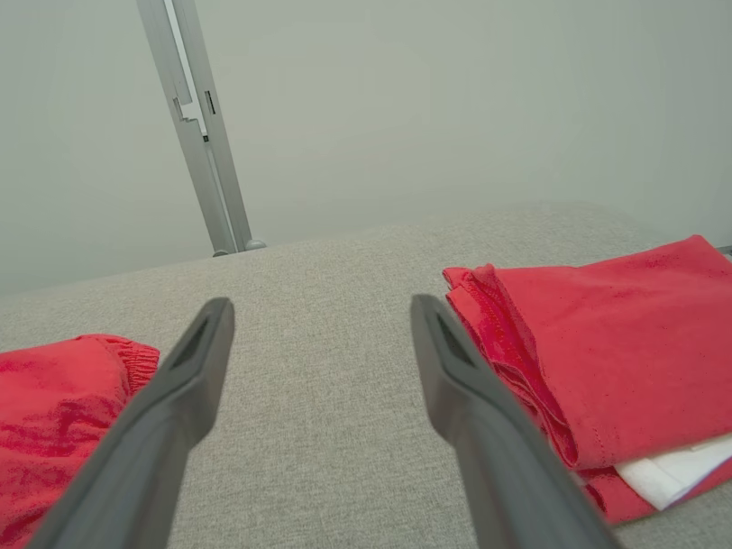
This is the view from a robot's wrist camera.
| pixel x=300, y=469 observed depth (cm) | 22.9 |
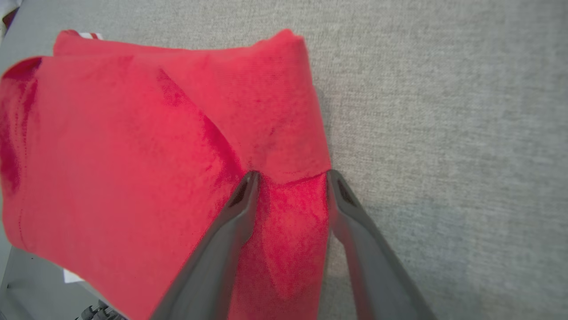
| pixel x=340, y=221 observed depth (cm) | 7.8 |
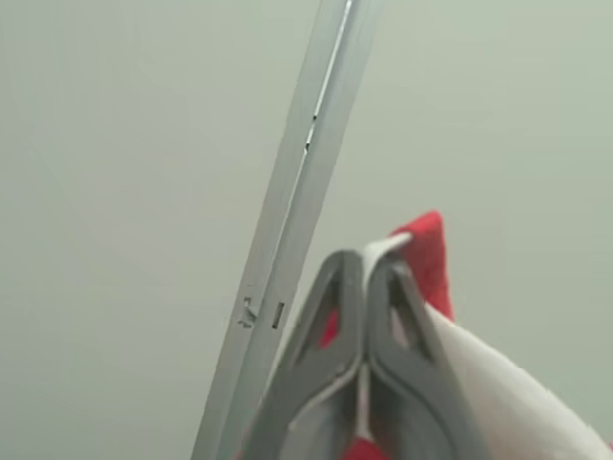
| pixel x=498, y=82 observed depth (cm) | 73.7 |
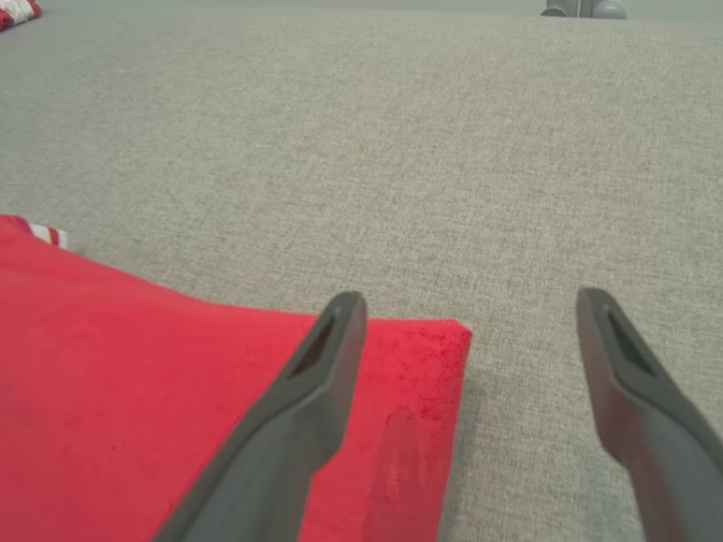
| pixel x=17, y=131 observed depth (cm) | 33.9 |
